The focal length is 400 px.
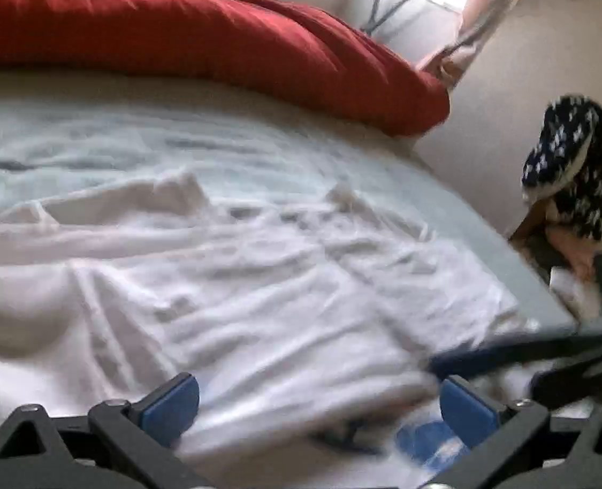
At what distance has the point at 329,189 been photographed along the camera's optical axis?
0.361m

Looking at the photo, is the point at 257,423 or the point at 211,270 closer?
the point at 257,423

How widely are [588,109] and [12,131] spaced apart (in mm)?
1275

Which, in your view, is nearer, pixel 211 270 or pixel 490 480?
pixel 490 480

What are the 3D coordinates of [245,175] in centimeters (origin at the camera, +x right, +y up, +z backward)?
(-4.5, 5.7, -32.0)

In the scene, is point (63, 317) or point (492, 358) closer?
point (63, 317)

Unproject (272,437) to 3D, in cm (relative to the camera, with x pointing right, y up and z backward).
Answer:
(-1.2, -7.2, -13.7)

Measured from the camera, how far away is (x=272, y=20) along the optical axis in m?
0.521

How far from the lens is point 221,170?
12.17 inches

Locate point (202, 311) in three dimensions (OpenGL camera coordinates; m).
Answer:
(-0.046, -0.030, -0.179)

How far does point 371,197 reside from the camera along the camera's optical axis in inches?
16.84

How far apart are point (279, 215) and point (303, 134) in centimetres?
23.5

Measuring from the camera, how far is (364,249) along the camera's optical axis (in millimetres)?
297

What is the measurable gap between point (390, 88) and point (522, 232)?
0.698m

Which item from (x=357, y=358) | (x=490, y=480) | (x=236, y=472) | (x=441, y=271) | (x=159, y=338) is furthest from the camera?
(x=441, y=271)

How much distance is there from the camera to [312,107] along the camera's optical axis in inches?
23.60

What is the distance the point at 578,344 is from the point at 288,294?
0.176 metres

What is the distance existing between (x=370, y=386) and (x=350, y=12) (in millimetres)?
2591

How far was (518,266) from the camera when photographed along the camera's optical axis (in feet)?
1.740

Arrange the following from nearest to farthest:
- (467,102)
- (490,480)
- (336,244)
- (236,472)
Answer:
(490,480), (236,472), (336,244), (467,102)

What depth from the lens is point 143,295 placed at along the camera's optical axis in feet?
0.557

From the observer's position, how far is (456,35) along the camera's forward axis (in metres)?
1.613

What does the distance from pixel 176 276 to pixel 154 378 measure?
6.2 centimetres
